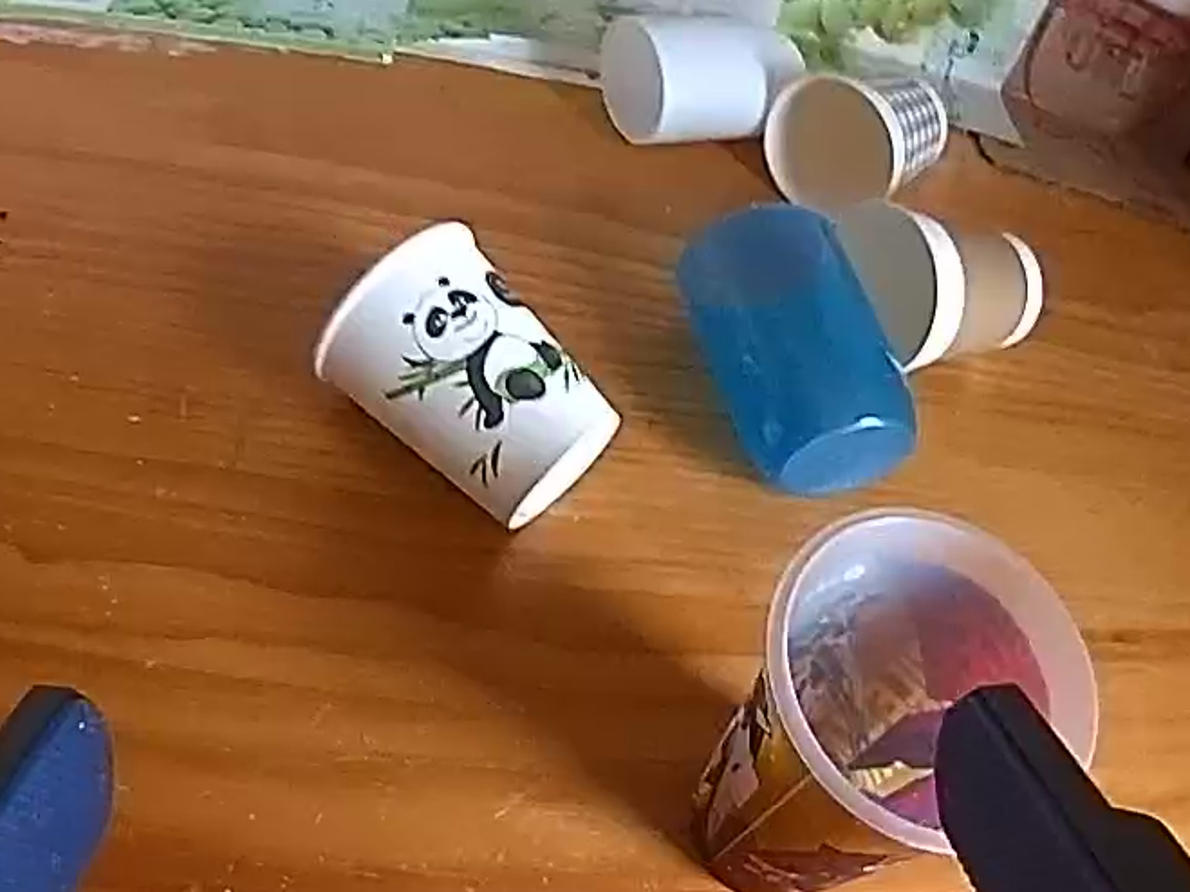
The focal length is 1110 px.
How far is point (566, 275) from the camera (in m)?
0.458
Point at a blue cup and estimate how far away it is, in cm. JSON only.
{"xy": [788, 343], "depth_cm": 38.6}
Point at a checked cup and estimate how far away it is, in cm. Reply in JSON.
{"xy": [855, 132], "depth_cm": 48.1}
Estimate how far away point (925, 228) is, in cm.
41.3
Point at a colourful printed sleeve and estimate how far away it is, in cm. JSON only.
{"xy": [874, 721], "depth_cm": 29.5}
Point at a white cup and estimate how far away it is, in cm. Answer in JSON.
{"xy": [681, 76], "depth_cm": 48.7}
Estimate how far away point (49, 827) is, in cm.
9.5
